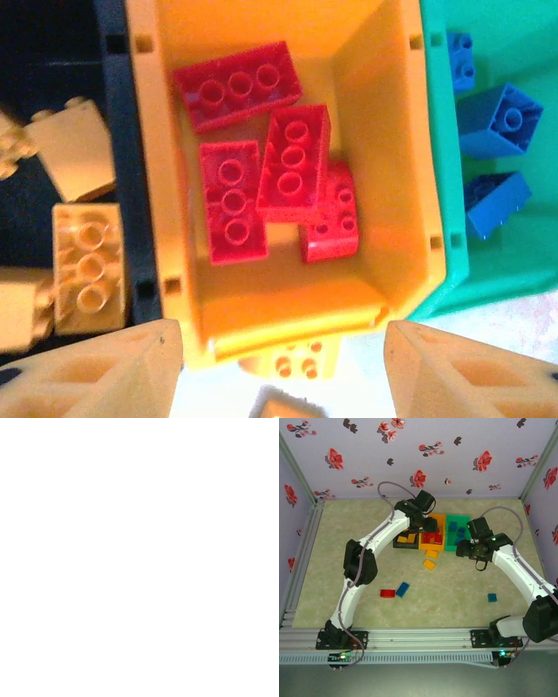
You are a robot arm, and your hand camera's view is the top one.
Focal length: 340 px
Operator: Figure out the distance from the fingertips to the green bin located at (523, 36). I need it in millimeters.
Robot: 233 mm
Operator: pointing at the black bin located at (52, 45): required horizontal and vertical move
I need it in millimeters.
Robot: 114 mm to the left, 62 mm up
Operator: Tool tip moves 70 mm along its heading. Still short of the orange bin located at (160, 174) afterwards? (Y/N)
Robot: N
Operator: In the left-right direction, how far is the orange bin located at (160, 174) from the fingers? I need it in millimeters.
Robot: 45 mm to the left
